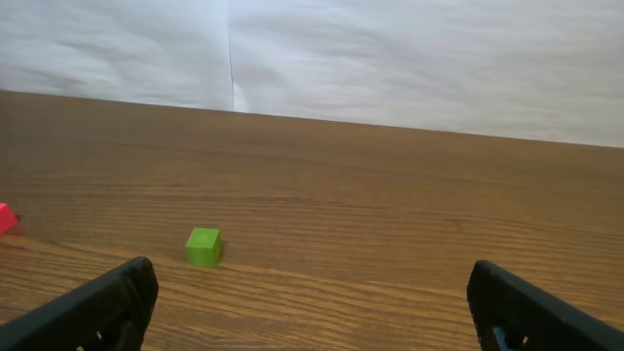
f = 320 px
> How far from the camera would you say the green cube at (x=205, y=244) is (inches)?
12.2 in
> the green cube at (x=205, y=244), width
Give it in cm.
3.2 cm
